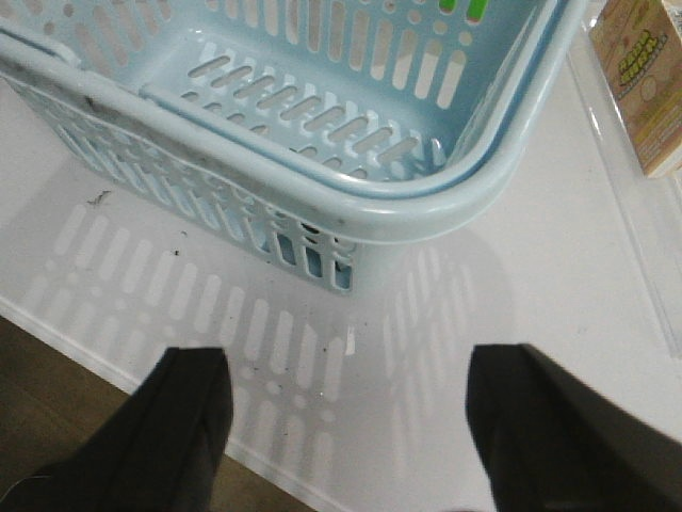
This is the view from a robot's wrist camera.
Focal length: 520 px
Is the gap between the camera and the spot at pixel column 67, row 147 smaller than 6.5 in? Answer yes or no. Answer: No.
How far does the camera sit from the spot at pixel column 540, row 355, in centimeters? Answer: 10.4 cm.
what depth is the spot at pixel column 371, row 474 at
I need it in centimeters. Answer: 31.8 cm.
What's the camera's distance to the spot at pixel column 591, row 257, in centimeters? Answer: 38.8 cm.
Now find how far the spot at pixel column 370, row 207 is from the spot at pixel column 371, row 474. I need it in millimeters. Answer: 202 mm.
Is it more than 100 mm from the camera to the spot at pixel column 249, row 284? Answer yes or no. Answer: Yes.
